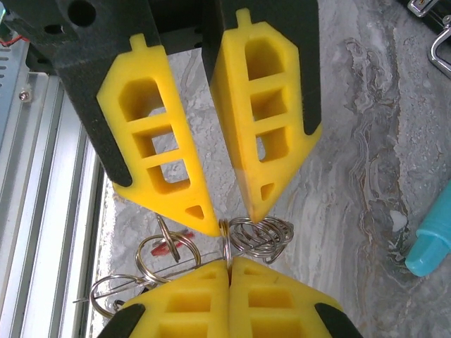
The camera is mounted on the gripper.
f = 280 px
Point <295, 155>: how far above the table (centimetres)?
About 18.5 centimetres
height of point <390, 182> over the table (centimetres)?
About 0.0 centimetres
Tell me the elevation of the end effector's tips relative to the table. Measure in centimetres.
About 16.5 centimetres
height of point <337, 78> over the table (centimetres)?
About 0.0 centimetres
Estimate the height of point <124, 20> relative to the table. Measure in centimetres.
About 21.0 centimetres
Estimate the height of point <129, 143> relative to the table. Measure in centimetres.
About 19.3 centimetres
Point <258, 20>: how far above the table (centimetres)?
About 21.0 centimetres
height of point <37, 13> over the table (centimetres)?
About 20.6 centimetres
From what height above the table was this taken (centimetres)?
About 26.4 centimetres
